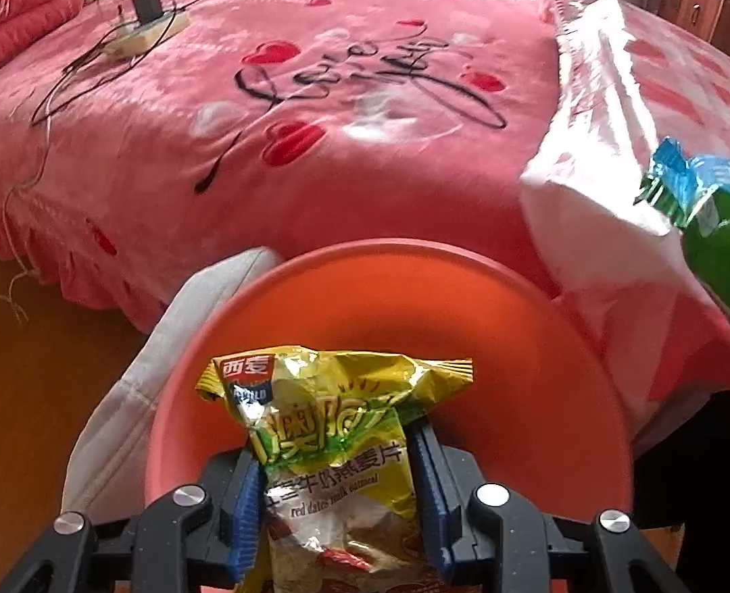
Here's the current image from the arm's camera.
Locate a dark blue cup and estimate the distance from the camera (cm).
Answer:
I don't see a dark blue cup.
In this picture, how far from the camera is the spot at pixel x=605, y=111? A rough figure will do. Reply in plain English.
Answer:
Close to 23 centimetres.
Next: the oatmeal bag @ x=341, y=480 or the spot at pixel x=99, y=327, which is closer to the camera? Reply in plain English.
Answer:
The oatmeal bag @ x=341, y=480 is closest.
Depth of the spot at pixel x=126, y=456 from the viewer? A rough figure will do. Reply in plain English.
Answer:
Depth: 18 centimetres.
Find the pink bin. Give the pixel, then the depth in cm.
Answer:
x=551, y=413, 21 centimetres
